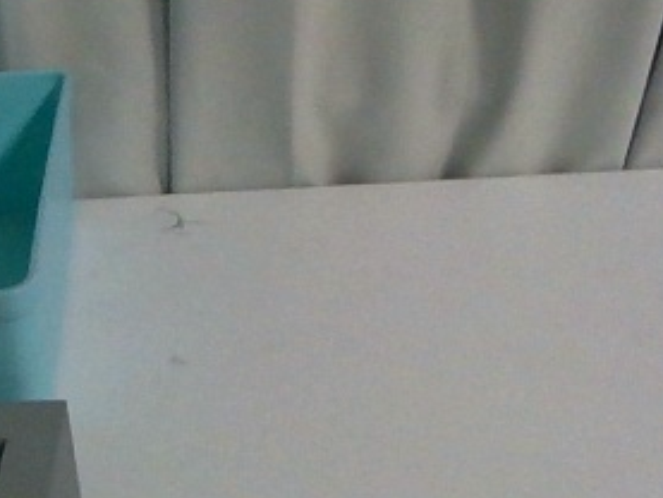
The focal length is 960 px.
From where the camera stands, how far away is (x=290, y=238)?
614mm

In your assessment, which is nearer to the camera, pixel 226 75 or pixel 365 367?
pixel 365 367

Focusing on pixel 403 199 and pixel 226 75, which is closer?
pixel 226 75

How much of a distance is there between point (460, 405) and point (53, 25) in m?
0.32

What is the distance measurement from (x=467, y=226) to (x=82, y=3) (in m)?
0.28

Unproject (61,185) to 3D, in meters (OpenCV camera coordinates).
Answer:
(-0.152, -0.036, 0.521)

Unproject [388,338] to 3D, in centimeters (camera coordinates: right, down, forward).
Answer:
(3.0, 4.9, 53.6)

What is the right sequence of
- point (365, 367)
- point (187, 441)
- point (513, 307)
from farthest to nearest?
1. point (513, 307)
2. point (365, 367)
3. point (187, 441)

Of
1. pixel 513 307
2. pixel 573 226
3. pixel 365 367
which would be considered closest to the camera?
pixel 365 367

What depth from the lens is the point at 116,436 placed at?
46.1cm

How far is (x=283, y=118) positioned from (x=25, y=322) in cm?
27.8

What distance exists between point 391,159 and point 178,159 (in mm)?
149

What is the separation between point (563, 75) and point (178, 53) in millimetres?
260

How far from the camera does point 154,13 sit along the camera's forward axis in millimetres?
575

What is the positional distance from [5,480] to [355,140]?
397 millimetres

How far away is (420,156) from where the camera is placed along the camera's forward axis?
68.3 cm

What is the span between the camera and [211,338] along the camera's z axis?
52.6cm

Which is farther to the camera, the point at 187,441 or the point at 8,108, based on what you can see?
the point at 8,108

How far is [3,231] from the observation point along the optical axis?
1.965 ft

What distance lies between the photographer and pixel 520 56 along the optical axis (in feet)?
2.09

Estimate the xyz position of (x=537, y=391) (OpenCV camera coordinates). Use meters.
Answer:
(0.103, 0.072, 0.510)

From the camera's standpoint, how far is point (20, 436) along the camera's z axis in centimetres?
34.0

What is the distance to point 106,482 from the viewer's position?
436mm
